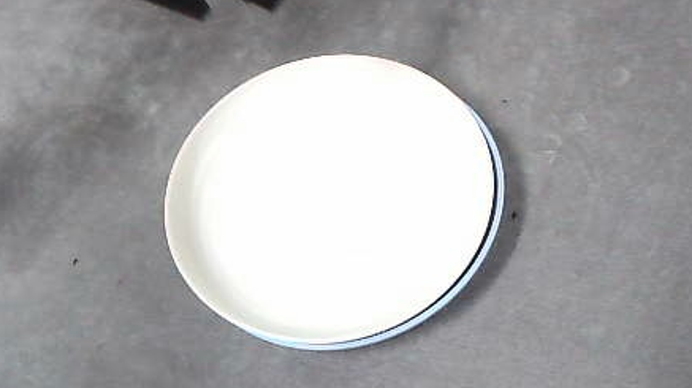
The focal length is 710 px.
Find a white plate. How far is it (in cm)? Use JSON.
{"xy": [330, 192], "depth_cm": 46.4}
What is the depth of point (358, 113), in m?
0.481
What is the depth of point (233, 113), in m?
0.495
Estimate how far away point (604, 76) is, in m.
0.458
